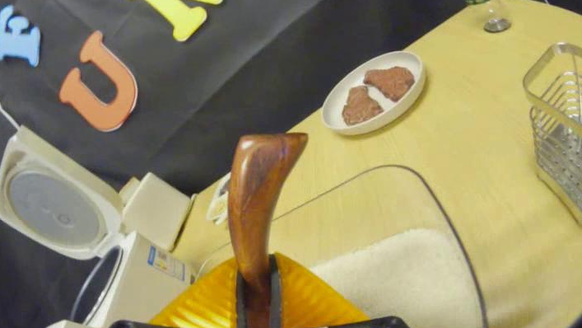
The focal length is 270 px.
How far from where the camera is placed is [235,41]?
57.0cm

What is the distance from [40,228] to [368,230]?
1.670 ft

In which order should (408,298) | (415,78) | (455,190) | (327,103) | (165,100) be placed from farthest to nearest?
(165,100) > (327,103) > (415,78) > (455,190) > (408,298)

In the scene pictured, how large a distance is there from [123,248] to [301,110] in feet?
1.763

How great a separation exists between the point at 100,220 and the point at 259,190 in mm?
348

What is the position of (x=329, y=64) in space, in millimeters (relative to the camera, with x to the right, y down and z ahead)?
(100, -268, 594)

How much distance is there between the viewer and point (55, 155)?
0.781 feet

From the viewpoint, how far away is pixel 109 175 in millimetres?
766

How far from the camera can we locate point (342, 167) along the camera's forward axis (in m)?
0.406

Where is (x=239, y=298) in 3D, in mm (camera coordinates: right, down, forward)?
(-19, 62, 93)

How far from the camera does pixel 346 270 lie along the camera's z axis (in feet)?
0.856

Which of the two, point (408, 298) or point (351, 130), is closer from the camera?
point (408, 298)

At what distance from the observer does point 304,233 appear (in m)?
0.350

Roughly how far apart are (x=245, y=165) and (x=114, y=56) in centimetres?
74.0

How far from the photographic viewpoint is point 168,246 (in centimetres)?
55.2

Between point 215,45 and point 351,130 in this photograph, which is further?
point 215,45

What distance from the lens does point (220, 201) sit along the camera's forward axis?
23.85 inches

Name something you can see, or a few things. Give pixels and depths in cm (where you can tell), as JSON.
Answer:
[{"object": "rice cooker", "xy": [128, 275]}, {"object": "wooden spoon", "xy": [258, 197], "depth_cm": 10.0}, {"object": "white plate", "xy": [375, 90], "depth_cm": 47.4}]
